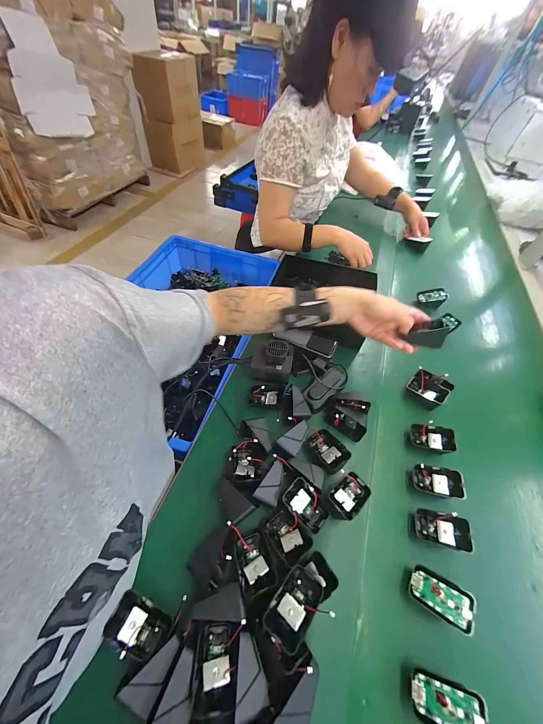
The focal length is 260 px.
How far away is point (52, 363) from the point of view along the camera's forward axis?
0.561 feet

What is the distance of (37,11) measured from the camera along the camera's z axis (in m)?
1.55

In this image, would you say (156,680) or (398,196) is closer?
(156,680)

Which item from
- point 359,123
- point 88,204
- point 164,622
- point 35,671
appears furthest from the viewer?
point 88,204

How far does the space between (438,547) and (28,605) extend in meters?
0.49

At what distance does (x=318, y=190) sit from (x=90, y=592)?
36.86 inches

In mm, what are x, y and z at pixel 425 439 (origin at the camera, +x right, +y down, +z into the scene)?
(280, 141, 472)

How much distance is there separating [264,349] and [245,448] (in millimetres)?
192

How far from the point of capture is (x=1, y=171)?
5.949ft

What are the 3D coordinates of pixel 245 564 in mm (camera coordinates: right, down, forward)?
(-34, 267, 342)

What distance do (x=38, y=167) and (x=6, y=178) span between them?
26.9 cm

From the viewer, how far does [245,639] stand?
291 millimetres

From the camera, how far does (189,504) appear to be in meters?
0.38

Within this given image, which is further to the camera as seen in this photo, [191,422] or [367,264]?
[367,264]

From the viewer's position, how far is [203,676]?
27.8cm

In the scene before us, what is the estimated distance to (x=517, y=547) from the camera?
0.40 meters

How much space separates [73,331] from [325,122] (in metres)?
0.86

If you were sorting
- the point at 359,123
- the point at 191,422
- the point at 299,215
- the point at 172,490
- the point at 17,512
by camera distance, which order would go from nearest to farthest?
the point at 17,512
the point at 172,490
the point at 191,422
the point at 299,215
the point at 359,123

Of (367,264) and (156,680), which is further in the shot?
(367,264)

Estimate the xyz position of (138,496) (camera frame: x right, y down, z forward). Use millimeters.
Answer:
(-133, 134, 260)

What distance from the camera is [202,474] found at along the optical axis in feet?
1.33

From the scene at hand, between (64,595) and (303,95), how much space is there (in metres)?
1.00

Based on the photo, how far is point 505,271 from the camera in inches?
44.26
